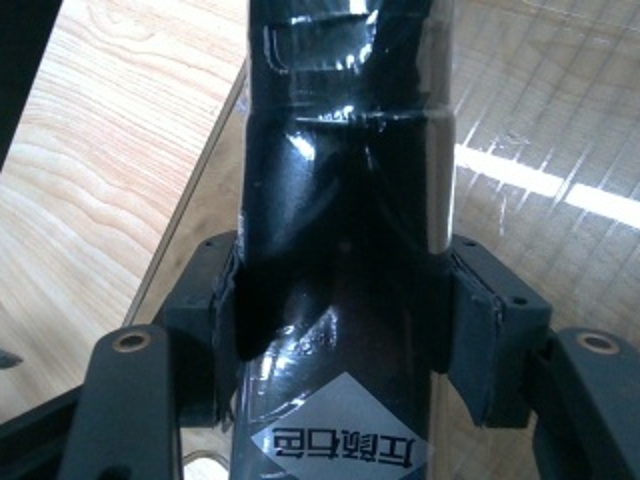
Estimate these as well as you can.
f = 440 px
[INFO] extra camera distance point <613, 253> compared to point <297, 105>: 3.4 inches
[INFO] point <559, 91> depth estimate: 6.8 inches
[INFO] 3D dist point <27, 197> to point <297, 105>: 12.7 inches
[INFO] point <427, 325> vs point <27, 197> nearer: point <427, 325>
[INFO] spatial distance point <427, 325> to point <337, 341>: 0.7 inches
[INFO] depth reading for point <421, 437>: 3.2 inches
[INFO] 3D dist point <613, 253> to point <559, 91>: 2.6 inches
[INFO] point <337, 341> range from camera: 3.1 inches
